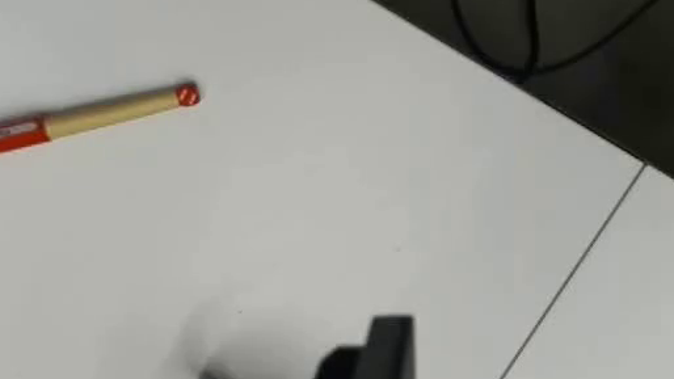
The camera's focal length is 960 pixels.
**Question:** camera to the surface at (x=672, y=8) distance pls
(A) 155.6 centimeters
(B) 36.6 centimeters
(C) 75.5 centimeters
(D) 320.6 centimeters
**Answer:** (A)

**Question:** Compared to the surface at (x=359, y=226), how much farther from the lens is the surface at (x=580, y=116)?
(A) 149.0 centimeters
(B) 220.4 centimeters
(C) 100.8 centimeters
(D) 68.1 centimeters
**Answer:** (C)

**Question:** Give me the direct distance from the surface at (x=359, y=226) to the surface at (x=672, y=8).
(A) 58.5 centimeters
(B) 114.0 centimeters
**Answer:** (B)

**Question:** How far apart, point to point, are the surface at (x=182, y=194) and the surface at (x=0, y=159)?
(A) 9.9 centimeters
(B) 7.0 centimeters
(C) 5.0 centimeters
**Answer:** (A)

